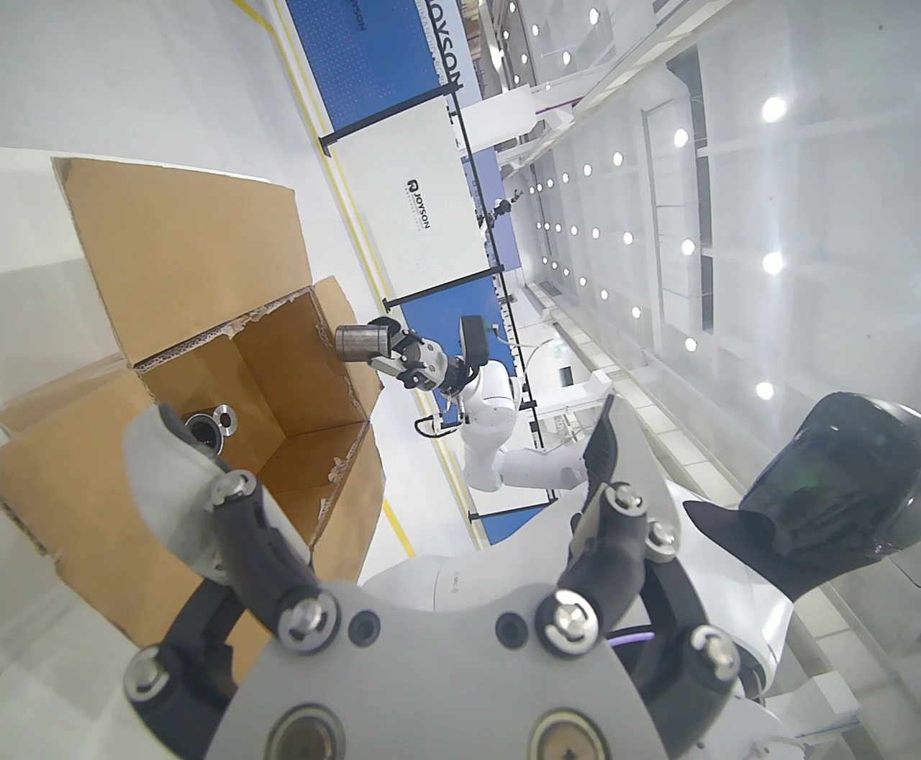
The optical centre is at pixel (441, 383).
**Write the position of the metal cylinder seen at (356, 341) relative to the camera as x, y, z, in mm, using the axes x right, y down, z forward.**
(-115, -62, 472)

